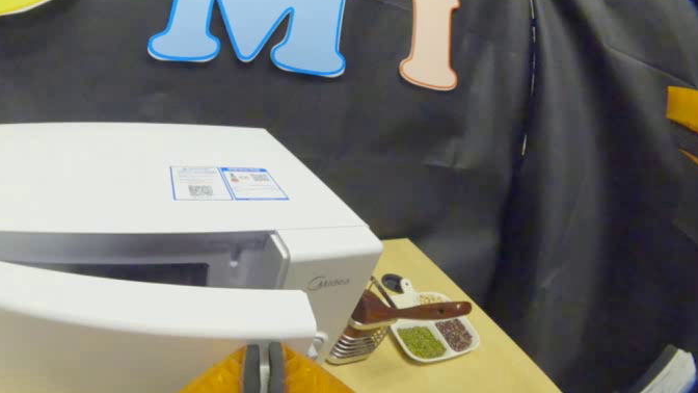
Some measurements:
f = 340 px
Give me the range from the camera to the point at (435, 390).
39.7 centimeters
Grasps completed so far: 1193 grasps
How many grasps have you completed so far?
1193 grasps
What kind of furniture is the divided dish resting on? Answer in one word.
Table
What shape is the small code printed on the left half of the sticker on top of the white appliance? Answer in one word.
Square
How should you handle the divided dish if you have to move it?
Keep it level to avoid spills.
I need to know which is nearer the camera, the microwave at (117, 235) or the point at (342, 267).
the microwave at (117, 235)
